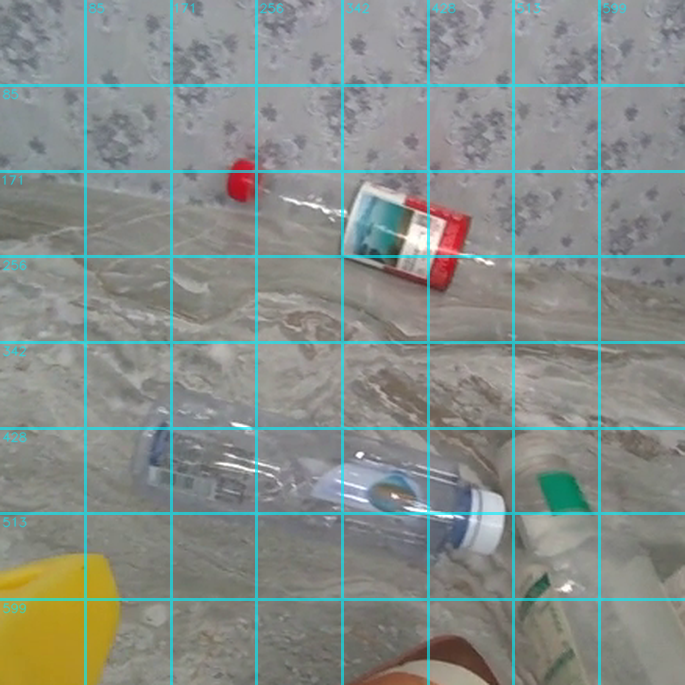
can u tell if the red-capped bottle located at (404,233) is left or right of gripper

left

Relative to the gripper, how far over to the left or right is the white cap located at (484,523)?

right by 3.3 centimeters

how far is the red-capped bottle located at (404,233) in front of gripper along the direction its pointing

39.0 centimeters

